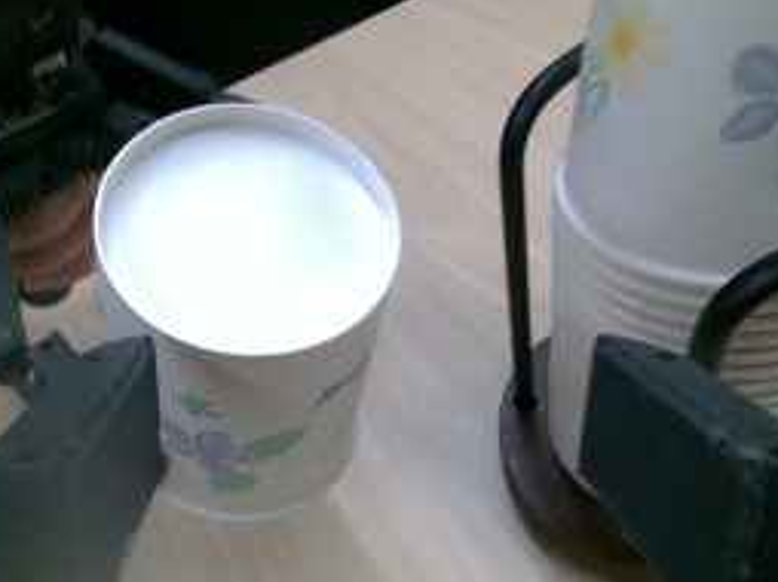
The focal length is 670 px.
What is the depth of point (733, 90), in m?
0.109
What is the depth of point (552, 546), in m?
0.215
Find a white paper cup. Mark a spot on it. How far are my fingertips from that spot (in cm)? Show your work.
Where the fingertips would meet: at (367, 374), depth ≈ 11.2 cm
White paper cup: at (246, 206), depth ≈ 12.1 cm
Forward = object depth - fingertip depth = 12.1 - 11.2 = 0.9 cm
Right of the fingertips ≈ -2.1 cm
Down from the fingertips ≈ -3.0 cm
Distance = √(forward² + right² + down²) = √(0.9² + (-2.1)² + (-3.0)²) = 3.8 cm
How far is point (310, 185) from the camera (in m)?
0.125
